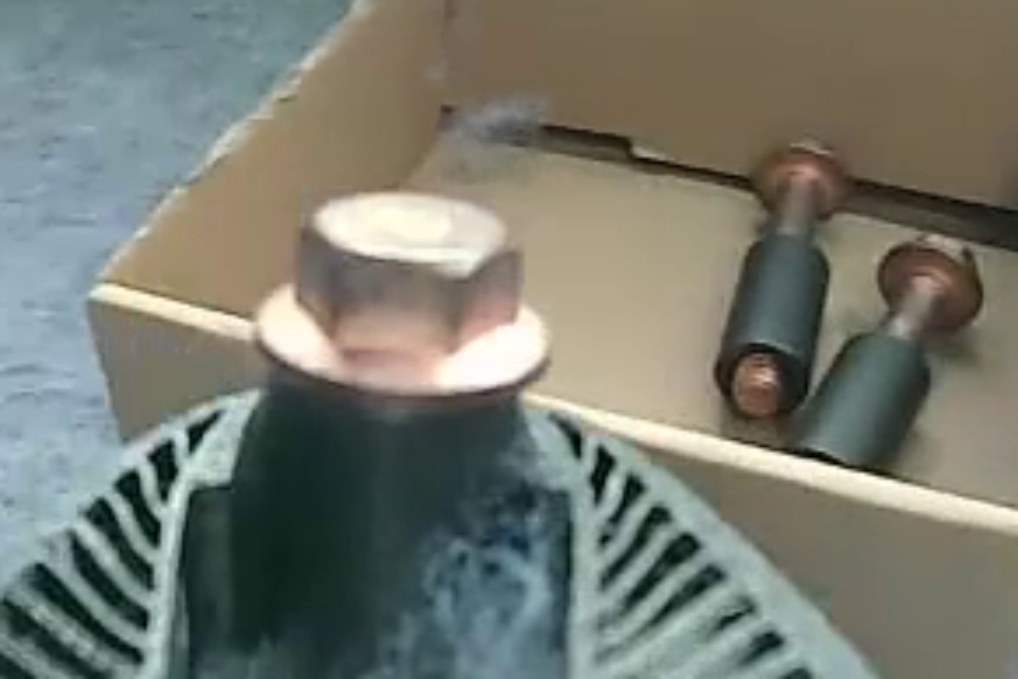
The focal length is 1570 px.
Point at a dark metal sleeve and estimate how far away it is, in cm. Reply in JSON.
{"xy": [872, 393], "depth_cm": 27.7}
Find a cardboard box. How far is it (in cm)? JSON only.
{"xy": [568, 75], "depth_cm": 36.3}
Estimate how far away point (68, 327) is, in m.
0.334
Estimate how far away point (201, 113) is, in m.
0.401
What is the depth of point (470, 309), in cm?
10.6
